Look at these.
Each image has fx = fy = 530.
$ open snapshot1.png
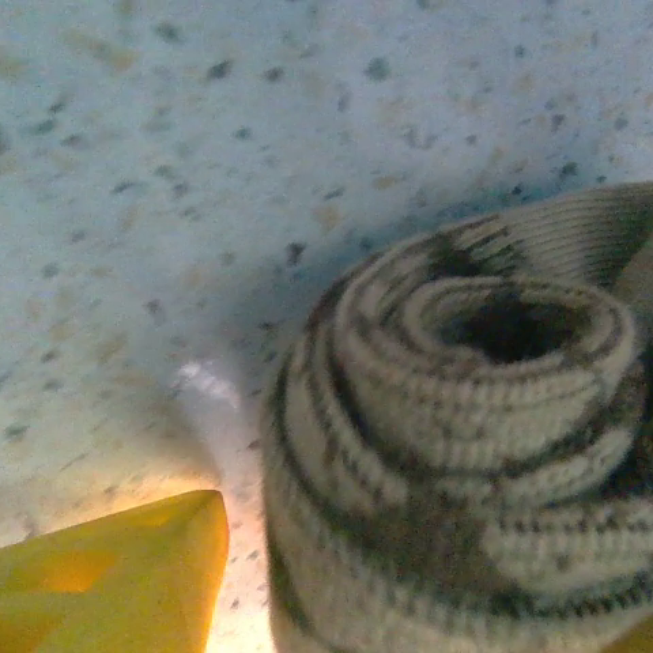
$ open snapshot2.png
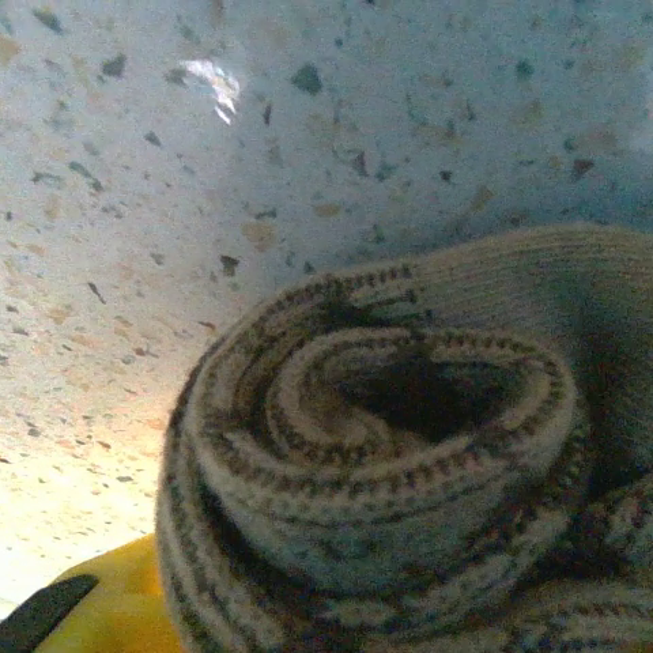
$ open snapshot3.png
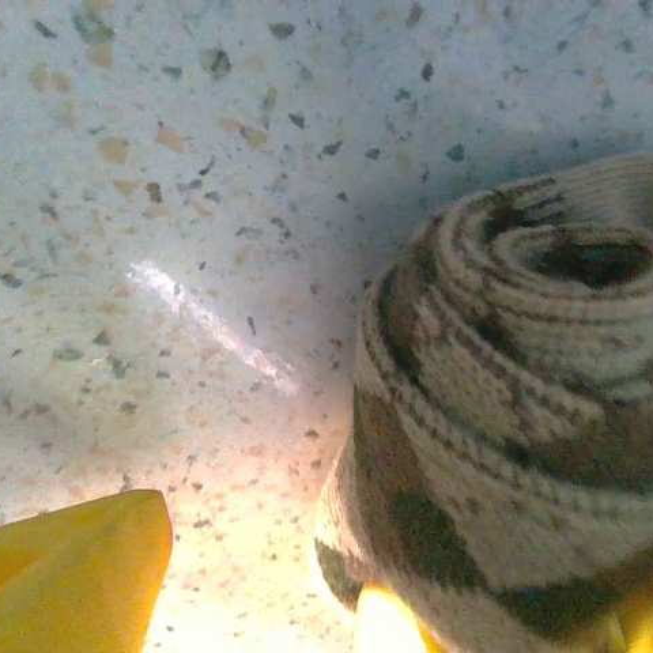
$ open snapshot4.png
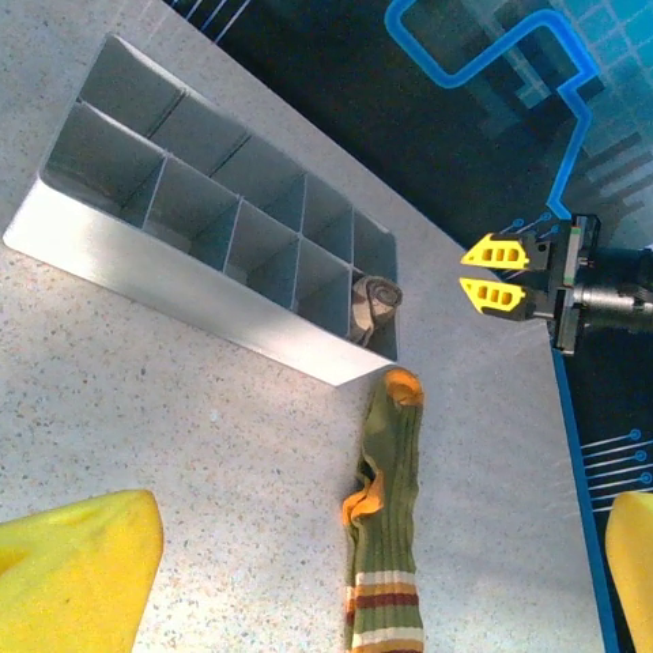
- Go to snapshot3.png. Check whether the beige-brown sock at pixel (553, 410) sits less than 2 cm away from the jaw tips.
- no
